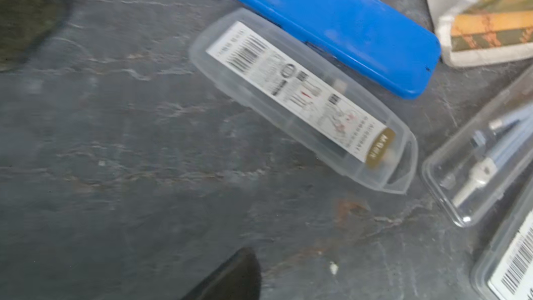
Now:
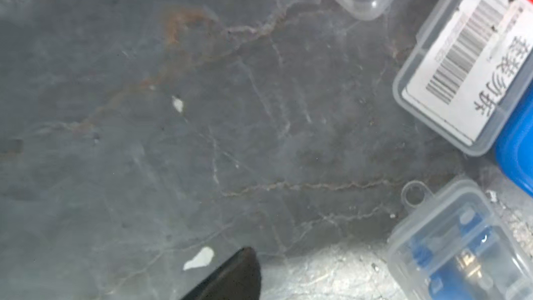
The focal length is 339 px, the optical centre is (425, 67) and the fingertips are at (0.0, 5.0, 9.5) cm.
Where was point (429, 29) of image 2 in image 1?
[501, 241]
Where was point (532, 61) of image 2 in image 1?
out of view
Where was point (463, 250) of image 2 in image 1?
out of view
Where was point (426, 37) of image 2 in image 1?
[499, 246]
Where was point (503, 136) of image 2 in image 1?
out of view
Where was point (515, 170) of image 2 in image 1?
out of view
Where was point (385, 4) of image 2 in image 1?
[477, 220]
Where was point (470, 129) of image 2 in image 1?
out of view
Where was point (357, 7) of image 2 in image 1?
[459, 218]
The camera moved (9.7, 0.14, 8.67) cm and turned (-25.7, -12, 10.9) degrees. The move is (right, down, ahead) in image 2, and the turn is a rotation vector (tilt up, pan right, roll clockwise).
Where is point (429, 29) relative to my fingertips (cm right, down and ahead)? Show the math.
In image 1: (501, 241)
Lens distortion: small
Corrected for the turn = (501, 241) rotated by (25.7, 12, -10.9) degrees = (585, 59)
Disparity in x = 585 − 429 = 156 px
Pixels from centre = 585 − 425 = 160 px
Depth = (focal length × move right − pixels from centre × move ahead) ÷ disparity = (339 × 9.7 − 160 × 8.67) ÷ 156 = (3288.3 − 1387.2) ÷ 156 = 1901.1 ÷ 156 = 12.2 cm
Right of the camera = (x − centre x) × depth ÷ focal length = (429 − 425) × 12.2 ÷ 339 = 0.1 cm
Down from the camera = (y − centre y) × depth ÷ focal length = (29 − 67) × 12.2 ÷ 339 = -1.4 cm
Offset = (right, down, depth) − fingertips = (0.1, -1.4, 12.2) − (0.0, 5.0, 9.5) = (0.1, -6.4, 2.7) cm
Between the fingers? no
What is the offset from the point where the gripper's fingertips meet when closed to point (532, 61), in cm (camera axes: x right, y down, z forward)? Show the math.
In image 1: out of view, so can't triangulate
Depth ≈ 12.2 cm
Right of the camera = (x − centre x) × depth ÷ focal length = (532 − 425) × 12.2 ÷ 339 = 3.9 cm
Down from the camera = (y − centre y) × depth ÷ focal length = (61 − 67) × 12.2 ÷ 339 = -0.2 cm
Offset = (right, down, depth) − fingertips = (3.9, -0.2, 12.2) − (0.0, 5.0, 9.5) = (3.9, -5.2, 2.7) cm
Between the fingers? no
